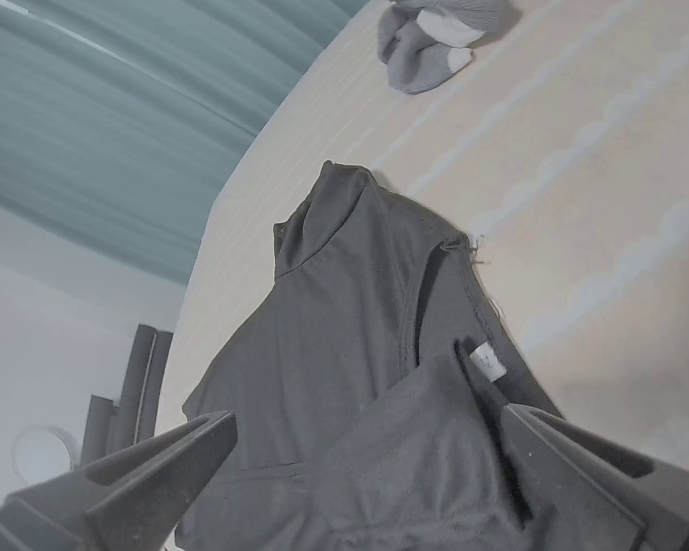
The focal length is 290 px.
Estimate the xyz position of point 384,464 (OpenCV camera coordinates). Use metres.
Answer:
(0.023, 0.116, 0.159)

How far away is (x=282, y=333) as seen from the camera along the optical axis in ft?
1.088

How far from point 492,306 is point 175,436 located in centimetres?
15.9

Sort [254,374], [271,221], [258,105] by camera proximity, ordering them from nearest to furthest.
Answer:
[254,374], [271,221], [258,105]

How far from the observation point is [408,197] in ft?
0.811

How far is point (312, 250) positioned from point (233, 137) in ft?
4.964

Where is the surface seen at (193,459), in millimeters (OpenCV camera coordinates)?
(-42, 51, 68)

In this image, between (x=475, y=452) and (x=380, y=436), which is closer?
(x=475, y=452)

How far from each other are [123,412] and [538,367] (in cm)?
245.3

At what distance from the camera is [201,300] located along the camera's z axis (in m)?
0.844

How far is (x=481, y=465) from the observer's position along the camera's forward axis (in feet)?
0.389

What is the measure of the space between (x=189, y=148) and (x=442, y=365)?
1.843m

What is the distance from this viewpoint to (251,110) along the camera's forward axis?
1.395m

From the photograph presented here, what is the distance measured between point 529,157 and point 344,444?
23.6 cm

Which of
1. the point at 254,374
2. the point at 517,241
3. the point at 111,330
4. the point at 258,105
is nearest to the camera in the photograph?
the point at 517,241

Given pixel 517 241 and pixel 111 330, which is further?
pixel 111 330

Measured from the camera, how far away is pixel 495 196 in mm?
177

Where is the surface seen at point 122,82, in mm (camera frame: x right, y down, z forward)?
(-1176, -993, 1132)

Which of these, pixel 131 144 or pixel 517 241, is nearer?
pixel 517 241

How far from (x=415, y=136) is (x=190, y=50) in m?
1.499

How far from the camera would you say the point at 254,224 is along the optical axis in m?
0.632

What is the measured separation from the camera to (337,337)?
0.827 ft

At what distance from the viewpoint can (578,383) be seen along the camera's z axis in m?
0.107
